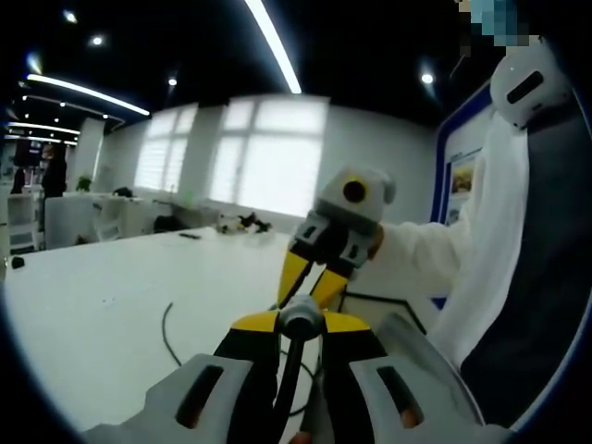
1. Compute the depth of the point at (x=310, y=347) in camera coordinates. (Unit: m) Round it.
~0.4 m.
2. The point at (x=271, y=70) vs the gland at (x=302, y=314): is the first one farther from the camera? Write 1 for yes and 0 for no.
1
3. How far from the camera would you say the point at (x=199, y=167) is? (Unit: m) Round it.
~2.7 m.
4. What depth would a depth sensor at the camera report for the point at (x=199, y=310)? (Unit: m) Round it.
~0.5 m.
5. I'd like the distance from the camera to the point at (x=291, y=197). (Unit: m) Round it.
~2.5 m.
6. How far away from the viewer does the point at (x=326, y=222) sit? (Unit: m) Round it.
~0.2 m.
7. Please tell me the depth of the point at (x=214, y=193) as seen from the camera. (Unit: m) Round it.
~2.6 m.
